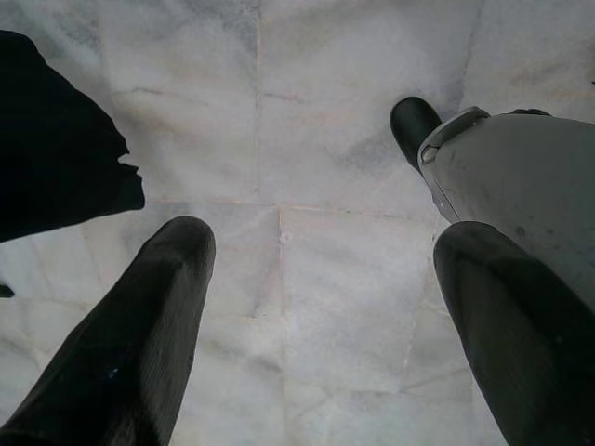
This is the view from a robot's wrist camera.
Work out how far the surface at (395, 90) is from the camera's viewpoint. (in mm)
547
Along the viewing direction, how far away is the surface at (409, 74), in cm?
53.6
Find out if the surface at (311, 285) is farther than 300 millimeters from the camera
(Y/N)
Y.
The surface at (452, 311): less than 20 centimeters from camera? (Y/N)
Y.
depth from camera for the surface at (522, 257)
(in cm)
7.6
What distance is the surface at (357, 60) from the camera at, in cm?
54.2
